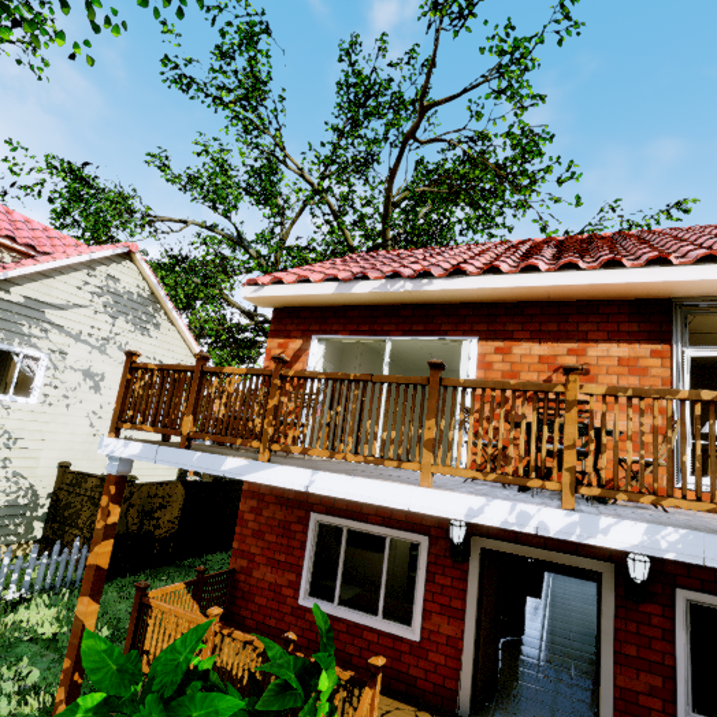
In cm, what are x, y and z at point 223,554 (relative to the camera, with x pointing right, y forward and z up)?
(-432, 1413, -631)

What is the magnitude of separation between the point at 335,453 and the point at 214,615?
9.89ft

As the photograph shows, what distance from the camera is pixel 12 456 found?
464 inches

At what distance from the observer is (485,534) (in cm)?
610

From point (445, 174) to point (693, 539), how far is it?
59.7 feet

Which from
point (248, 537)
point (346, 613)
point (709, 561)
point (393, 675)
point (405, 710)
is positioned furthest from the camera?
point (248, 537)

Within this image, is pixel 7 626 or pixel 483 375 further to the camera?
pixel 7 626

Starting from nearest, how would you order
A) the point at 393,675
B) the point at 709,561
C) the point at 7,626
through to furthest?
the point at 709,561, the point at 393,675, the point at 7,626

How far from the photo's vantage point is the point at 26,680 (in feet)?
21.7

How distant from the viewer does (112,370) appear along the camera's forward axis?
1428 centimetres

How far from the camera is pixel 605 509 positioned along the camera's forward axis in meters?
3.71

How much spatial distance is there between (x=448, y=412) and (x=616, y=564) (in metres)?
7.70

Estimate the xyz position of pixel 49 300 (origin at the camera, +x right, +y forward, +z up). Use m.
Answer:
(-8.71, 12.50, 1.65)

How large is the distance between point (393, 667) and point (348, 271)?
616 cm

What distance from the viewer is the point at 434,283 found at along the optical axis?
6613 millimetres

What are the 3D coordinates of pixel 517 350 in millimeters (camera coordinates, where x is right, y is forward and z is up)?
(2377, 6485, 115)

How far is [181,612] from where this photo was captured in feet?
18.4

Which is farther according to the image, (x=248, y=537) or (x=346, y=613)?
(x=248, y=537)

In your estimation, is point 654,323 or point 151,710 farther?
point 654,323

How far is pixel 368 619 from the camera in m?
6.50

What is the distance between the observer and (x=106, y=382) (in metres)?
14.1

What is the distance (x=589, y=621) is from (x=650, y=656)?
18.9 feet

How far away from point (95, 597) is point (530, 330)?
6.59m
